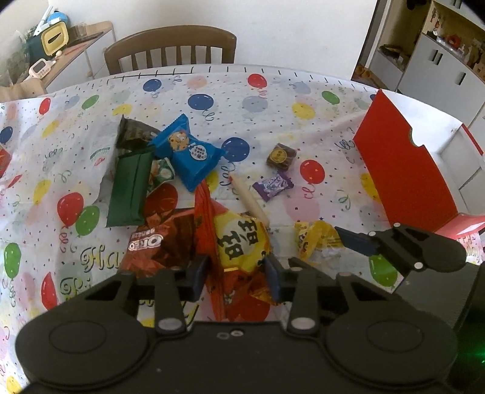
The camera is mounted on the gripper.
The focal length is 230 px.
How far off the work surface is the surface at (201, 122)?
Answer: 0.0 centimetres.
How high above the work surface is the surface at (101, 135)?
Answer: 4.8 centimetres.
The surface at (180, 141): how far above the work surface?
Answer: 3.7 centimetres.
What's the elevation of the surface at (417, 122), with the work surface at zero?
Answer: 6.5 centimetres.
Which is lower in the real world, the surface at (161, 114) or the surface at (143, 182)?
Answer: The surface at (161, 114).
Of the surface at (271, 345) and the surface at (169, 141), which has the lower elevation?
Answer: The surface at (169, 141).
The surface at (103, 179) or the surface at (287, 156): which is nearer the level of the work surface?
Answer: The surface at (287, 156).
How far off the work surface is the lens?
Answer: 21.7 centimetres.
